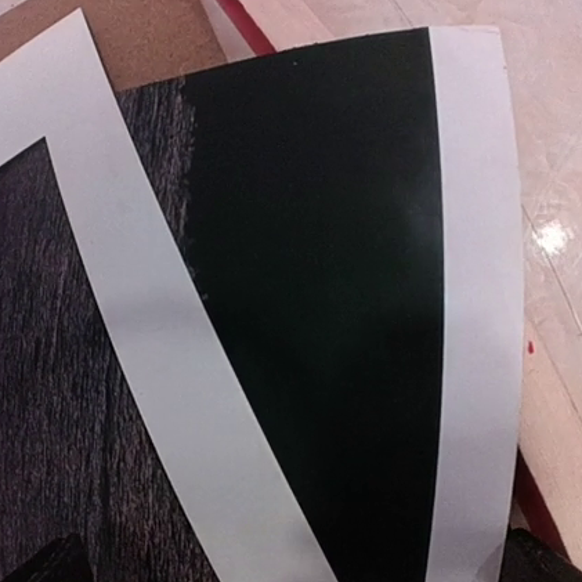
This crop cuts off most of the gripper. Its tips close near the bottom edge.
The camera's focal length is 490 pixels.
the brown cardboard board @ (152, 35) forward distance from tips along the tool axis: 0.10 meters.
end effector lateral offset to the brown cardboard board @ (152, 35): Left: 0.04 meters.
